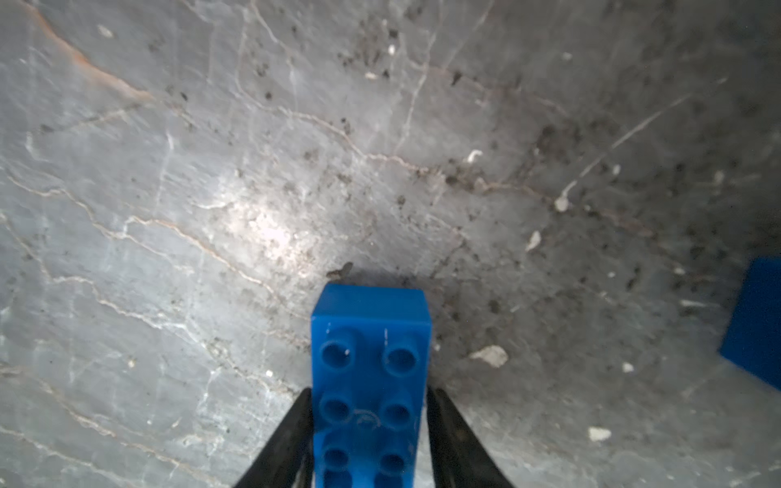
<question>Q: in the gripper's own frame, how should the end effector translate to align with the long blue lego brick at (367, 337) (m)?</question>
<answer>Shift it 0.003 m to the left and 0.033 m up.</answer>
